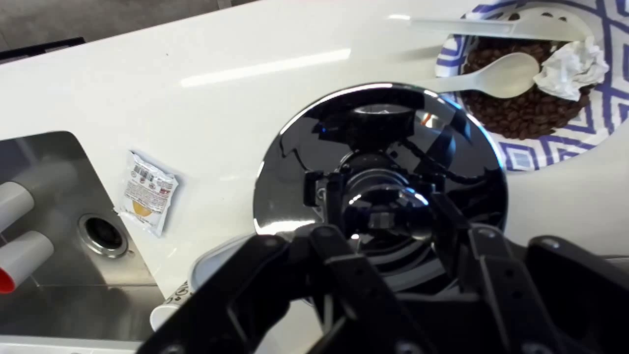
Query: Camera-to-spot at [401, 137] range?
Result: 18.9 centimeters.
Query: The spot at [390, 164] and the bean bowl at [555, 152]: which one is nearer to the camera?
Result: The spot at [390, 164].
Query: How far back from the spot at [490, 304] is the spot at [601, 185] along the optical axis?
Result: 24.9 centimeters.
